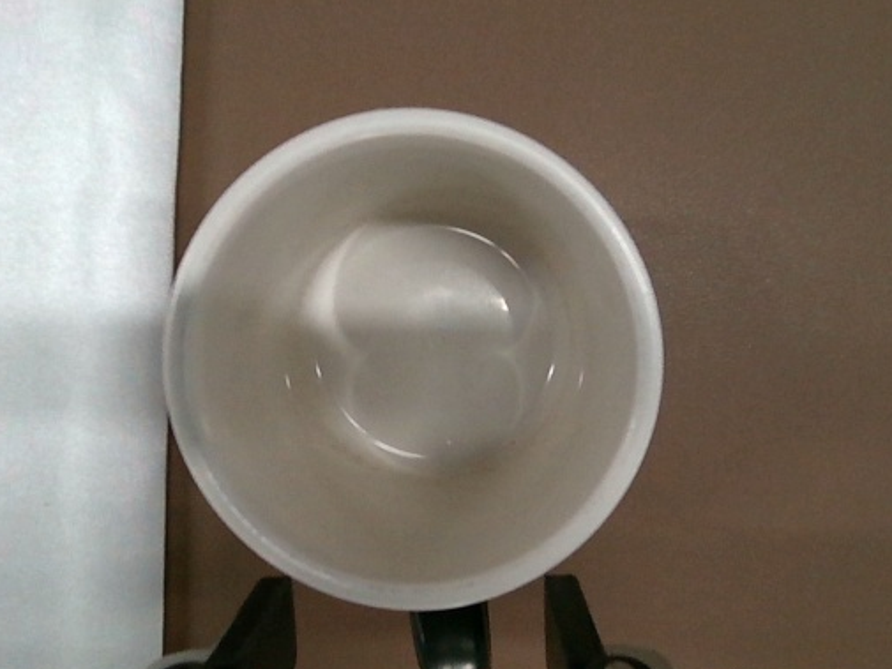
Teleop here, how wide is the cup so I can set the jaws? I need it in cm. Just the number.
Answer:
9.4
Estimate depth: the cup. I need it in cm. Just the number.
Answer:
21.2
